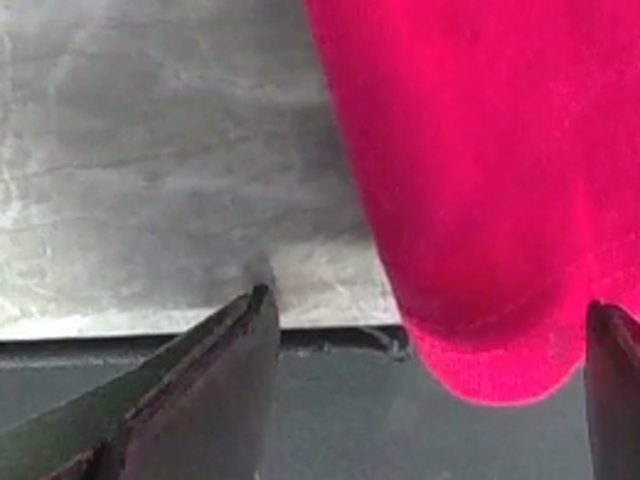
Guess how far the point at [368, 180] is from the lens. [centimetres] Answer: About 12.4 centimetres
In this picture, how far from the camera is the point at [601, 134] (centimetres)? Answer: About 12.7 centimetres
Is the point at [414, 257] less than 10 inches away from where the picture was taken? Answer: Yes
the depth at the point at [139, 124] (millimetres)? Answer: About 124 millimetres
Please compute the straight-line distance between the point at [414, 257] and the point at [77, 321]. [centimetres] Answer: About 5.5 centimetres
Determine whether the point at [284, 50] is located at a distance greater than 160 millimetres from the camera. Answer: No
